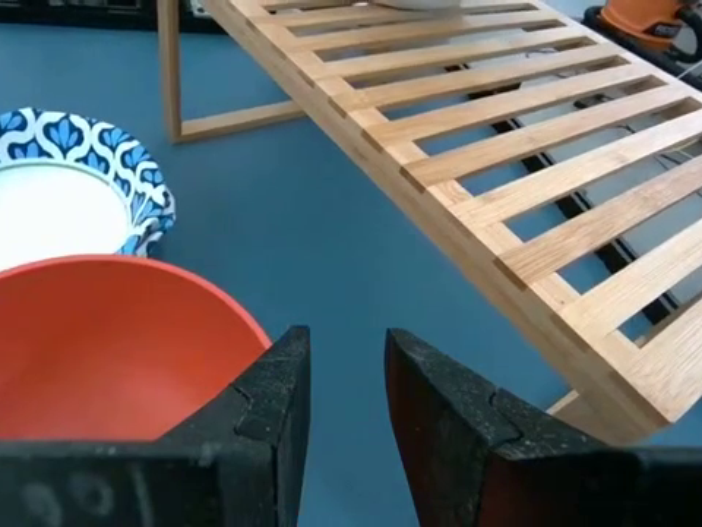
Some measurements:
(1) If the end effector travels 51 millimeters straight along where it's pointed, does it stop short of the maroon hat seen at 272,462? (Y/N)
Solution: This image doesn't seem to have a maroon hat in it.
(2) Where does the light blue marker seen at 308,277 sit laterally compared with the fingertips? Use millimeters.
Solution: There isn't a light blue marker in this view.
